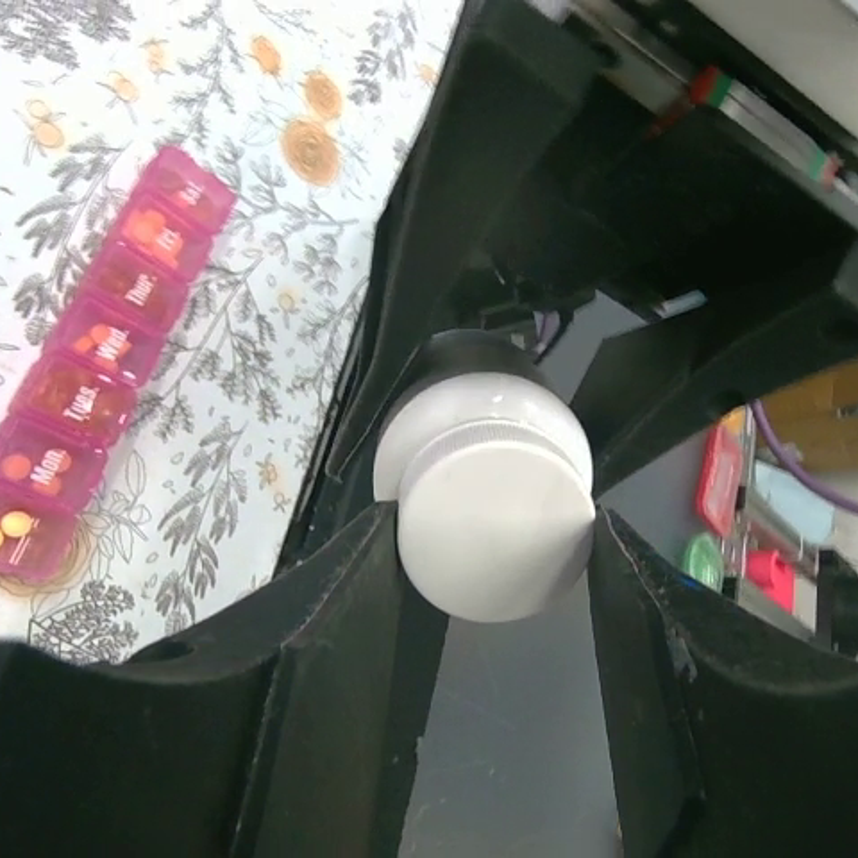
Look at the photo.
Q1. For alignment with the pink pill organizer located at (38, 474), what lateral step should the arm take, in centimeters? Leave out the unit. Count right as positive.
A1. -17.8

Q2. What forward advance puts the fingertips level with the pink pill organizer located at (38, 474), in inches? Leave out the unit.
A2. 3.0

